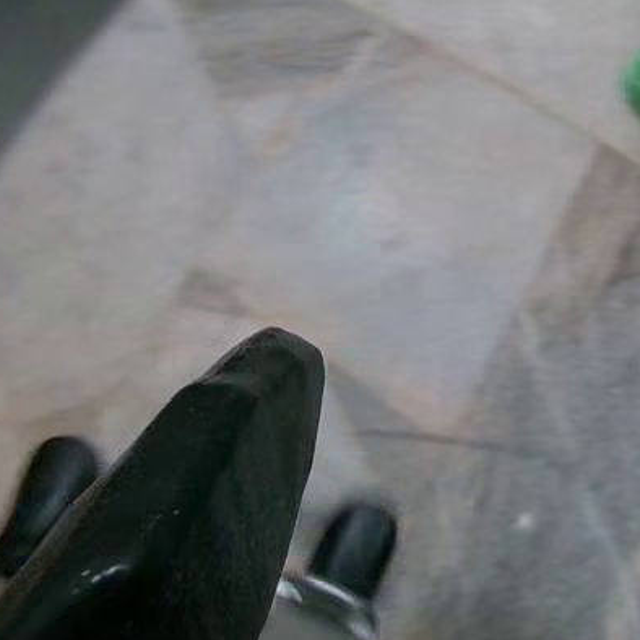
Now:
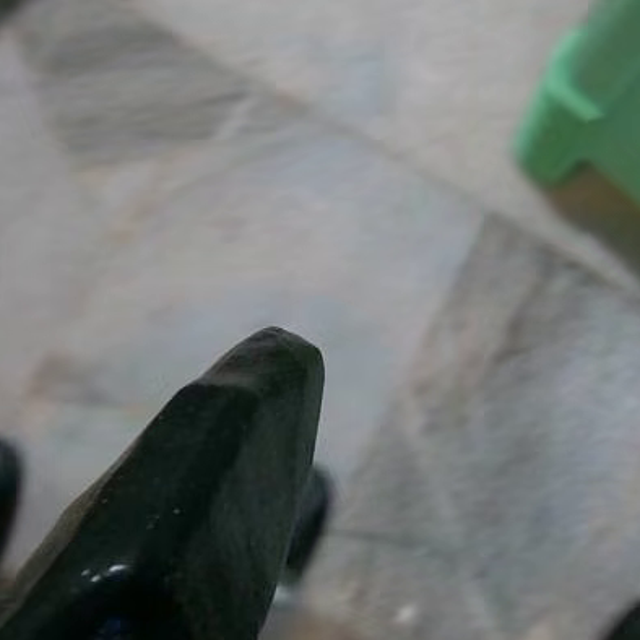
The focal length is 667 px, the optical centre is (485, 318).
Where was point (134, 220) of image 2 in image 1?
[271, 144]
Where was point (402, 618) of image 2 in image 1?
[521, 524]
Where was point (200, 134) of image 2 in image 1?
[331, 67]
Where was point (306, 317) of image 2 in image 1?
[430, 238]
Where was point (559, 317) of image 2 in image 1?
out of view
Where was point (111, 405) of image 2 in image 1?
[251, 314]
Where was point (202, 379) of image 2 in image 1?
on the gripper
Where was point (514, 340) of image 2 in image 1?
[624, 266]
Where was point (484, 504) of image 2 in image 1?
[598, 420]
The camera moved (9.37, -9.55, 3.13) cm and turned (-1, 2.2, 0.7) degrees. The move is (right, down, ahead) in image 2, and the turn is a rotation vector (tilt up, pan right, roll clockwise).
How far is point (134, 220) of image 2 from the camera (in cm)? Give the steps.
In image 1: (271, 144)
Lens distortion: small
With the camera's turn undone = (271, 144) rotated by (1, -2.2, -0.7) degrees = (239, 132)
Disparity in x = 239 - 134 = 105 px
Pixels from centre = 239 - 485 = -246 px
Depth = (focal length × move right - pixels from centre × move ahead) / disparity = (667 × 9.37 - (-246) × 3.13) / 105 = (6249.79 - (-769.98)) / 105 = 7019.77 / 105 = 66.9 cm
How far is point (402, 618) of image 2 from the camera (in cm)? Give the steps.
In image 1: (521, 524)
Lens distortion: small
With the camera's turn undone = (521, 524) rotated by (1, -2.2, -0.7) degrees = (498, 511)
Disparity in y = 511 - 618 = -107 px
Pixels from centre = 511 - 318 = 193 px
Depth = (focal length × move down - pixels from centre × move ahead) / disparity = (667 × (-9.55) - 193 × 3.13) / (-107) = (-6369.85 - 604.09) / (-107) = -6973.94 / (-107) = 65.2 cm
